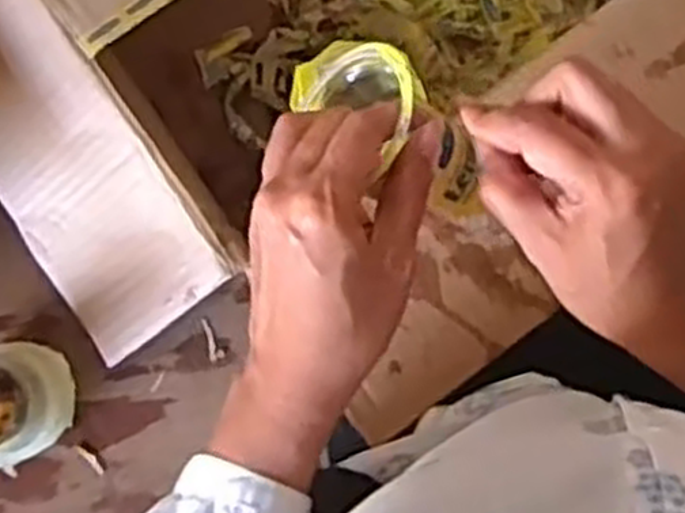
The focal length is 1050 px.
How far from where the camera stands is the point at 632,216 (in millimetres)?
398

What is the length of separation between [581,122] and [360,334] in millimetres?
122

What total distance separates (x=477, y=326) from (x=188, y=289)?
0.170 metres

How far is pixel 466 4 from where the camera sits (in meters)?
0.723

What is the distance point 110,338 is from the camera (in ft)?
2.161

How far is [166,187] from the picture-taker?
2.011 feet

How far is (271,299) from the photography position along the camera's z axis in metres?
0.440

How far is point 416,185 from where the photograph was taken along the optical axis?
1.474 feet

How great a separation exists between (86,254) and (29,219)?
0.050m

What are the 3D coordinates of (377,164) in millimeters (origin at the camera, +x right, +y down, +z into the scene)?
(14, -38, 433)

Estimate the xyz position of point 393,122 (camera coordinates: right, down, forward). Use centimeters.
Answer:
(2.1, -5.7, 44.1)

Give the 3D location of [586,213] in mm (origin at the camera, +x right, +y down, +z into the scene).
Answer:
(93, -17, 405)

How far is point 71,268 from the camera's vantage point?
0.654 metres

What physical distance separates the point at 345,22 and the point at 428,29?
0.058 meters

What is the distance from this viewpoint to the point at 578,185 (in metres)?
0.403

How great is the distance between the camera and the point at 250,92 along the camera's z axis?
72.6cm

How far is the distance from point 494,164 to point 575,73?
0.051 m
